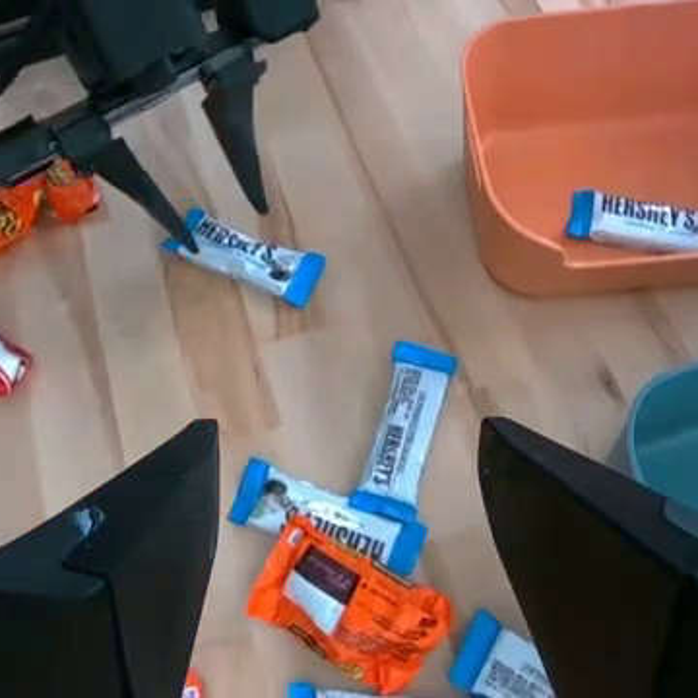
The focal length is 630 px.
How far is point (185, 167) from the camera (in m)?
0.42
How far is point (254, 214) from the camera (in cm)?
39.7
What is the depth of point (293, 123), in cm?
42.4
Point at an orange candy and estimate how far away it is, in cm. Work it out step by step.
Position in the image: (373, 619)
Edge pixels: (265, 562), (426, 652)
Size in the image = √((426 − 265)² + (652 − 562)²) = 184 px
Physical size ≈ 8.4 cm
Distance = focal length × physical size ÷ size in the image = 630 × 8.4 ÷ 184 = 28.8 cm
